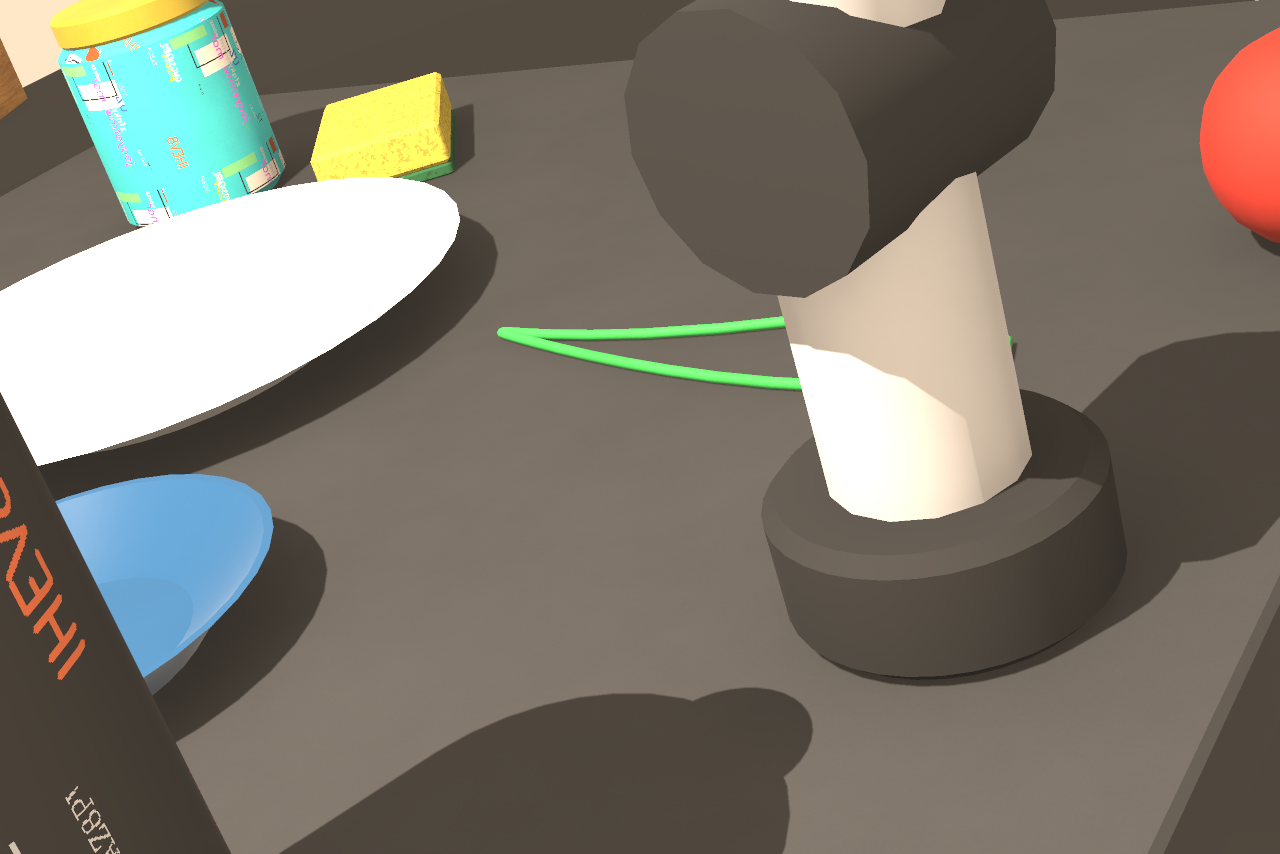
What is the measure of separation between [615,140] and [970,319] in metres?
0.47

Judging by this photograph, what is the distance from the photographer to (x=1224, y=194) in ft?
1.72

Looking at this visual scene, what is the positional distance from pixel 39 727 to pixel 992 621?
20.4 centimetres

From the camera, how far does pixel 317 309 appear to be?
2.363 ft

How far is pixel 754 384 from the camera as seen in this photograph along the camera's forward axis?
55.1 centimetres

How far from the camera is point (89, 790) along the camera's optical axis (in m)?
0.29

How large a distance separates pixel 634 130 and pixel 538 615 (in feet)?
0.51

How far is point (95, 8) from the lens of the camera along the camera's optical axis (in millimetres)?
865

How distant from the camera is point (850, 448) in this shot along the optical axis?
0.39 meters

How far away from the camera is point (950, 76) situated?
34.6 centimetres

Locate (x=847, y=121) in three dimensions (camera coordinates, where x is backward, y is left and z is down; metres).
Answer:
(-0.327, -0.039, -0.058)

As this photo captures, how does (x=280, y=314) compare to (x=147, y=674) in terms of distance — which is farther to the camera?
(x=280, y=314)

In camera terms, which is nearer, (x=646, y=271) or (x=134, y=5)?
(x=646, y=271)

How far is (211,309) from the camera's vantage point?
75.8 centimetres

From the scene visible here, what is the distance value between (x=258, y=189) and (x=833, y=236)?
61.0 cm

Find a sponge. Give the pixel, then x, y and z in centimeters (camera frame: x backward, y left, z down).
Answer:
[389,134], at (-84.1, 12.2, -14.3)

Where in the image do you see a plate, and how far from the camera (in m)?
(208,308), 0.760 m

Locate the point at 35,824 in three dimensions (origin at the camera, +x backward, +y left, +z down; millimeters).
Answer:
(-280, 98, 65)

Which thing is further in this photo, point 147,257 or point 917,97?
point 147,257
